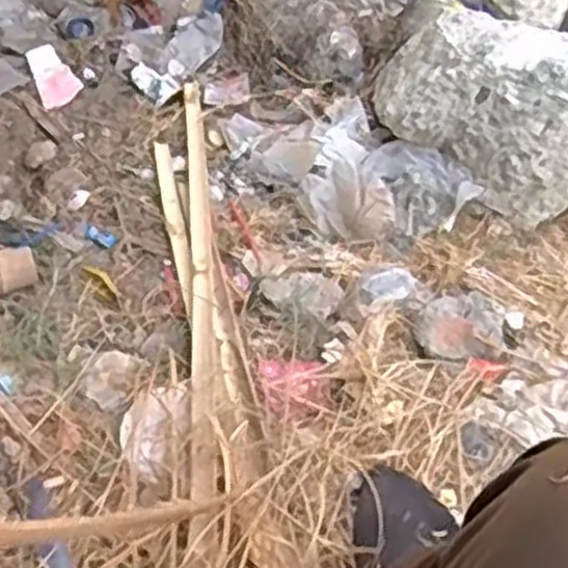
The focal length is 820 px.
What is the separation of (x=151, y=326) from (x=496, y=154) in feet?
1.668

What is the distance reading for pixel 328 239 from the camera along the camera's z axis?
1106mm

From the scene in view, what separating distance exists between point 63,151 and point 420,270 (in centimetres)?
54.4

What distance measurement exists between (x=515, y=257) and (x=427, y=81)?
0.880 feet

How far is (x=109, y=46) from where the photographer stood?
1375mm

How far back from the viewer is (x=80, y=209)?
109.6 centimetres

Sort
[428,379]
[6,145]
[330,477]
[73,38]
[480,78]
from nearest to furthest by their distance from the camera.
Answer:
[330,477] < [428,379] < [480,78] < [6,145] < [73,38]

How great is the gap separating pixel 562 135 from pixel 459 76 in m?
0.152

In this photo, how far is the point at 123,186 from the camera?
3.781 ft

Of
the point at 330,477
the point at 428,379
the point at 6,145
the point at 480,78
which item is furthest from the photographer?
the point at 6,145

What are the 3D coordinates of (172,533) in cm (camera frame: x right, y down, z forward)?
(-10.8, 24.0, 80.9)

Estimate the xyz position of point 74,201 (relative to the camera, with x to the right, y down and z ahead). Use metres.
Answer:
(-0.285, -0.111, 1.096)

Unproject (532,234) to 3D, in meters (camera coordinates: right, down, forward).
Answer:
(0.340, -0.070, 1.157)

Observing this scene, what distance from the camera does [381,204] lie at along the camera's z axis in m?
1.111

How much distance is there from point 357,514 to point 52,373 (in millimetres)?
366

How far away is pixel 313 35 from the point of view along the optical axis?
1.268m

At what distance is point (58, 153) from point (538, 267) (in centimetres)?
69.1

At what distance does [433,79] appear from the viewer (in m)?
1.135

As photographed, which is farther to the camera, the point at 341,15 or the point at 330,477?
the point at 341,15

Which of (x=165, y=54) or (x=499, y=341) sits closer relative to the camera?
(x=499, y=341)

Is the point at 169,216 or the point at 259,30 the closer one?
the point at 169,216

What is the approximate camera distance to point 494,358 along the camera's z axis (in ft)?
3.353

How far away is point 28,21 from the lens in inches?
54.88
